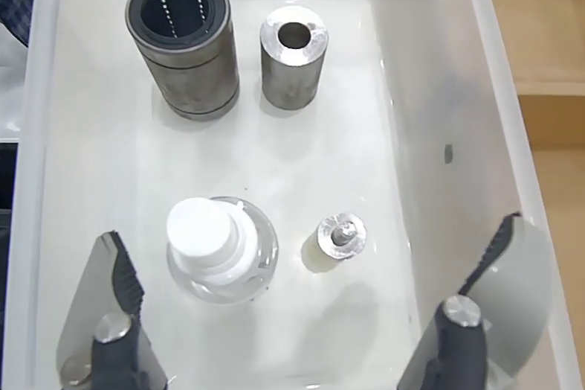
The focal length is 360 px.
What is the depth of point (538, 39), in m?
0.263
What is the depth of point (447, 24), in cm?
17.3
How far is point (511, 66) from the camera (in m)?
0.256
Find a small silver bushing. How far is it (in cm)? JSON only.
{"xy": [293, 35], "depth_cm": 19.8}
